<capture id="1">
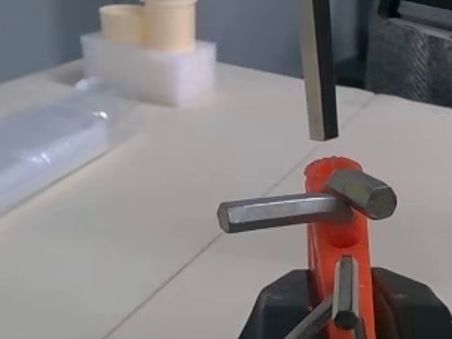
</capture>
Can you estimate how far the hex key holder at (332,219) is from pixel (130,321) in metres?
Roughly 0.274 m

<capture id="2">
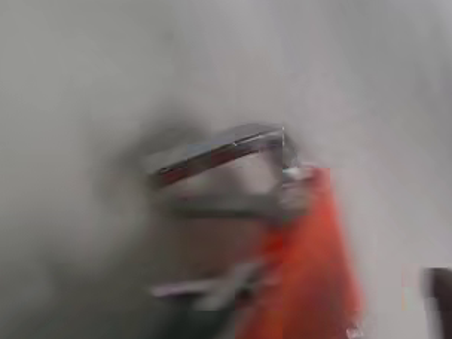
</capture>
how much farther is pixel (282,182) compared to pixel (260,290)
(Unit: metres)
Roughly 0.026 m

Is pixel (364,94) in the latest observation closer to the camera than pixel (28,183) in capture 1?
Yes

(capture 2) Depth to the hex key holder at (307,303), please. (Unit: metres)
Roughly 0.094 m

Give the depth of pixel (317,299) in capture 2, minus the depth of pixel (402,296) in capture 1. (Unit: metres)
0.021 m

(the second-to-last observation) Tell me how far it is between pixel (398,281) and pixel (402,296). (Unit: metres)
Roughly 0.006 m

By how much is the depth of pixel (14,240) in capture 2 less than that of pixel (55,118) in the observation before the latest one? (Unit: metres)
0.465 m

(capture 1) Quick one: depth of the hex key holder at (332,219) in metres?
Roughly 0.085 m

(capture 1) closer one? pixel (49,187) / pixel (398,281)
Pixel (398,281)

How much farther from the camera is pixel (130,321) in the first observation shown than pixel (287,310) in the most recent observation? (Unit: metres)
0.250 m

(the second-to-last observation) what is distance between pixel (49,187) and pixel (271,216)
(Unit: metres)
Roughly 0.434 m

